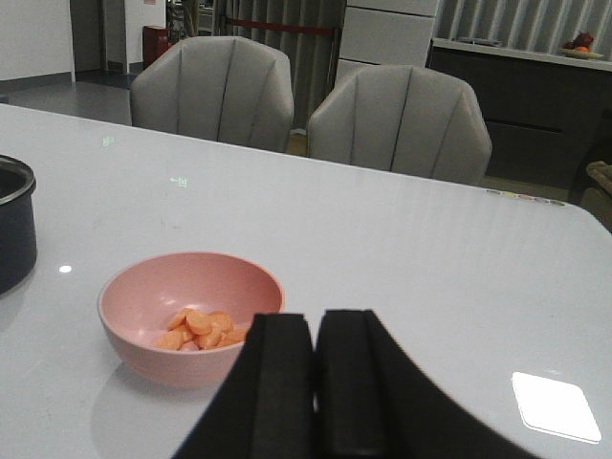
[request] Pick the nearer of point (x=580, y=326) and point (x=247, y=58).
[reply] Point (x=580, y=326)
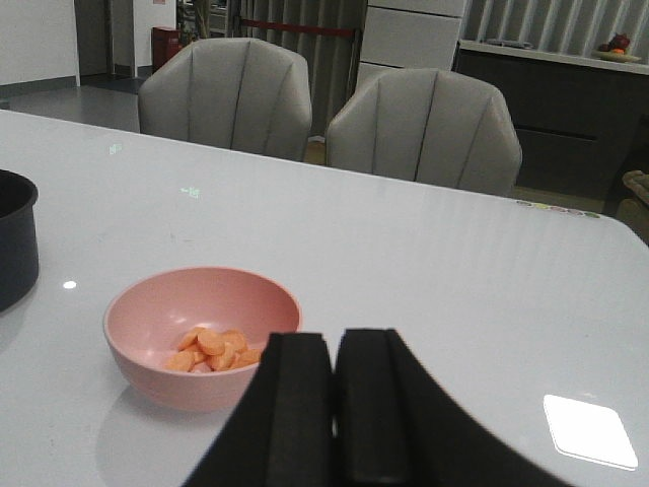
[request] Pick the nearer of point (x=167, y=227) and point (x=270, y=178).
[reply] Point (x=167, y=227)
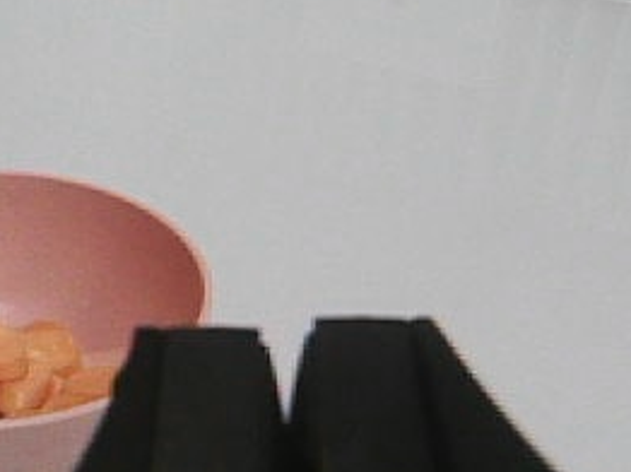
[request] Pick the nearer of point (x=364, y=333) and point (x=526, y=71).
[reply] Point (x=364, y=333)
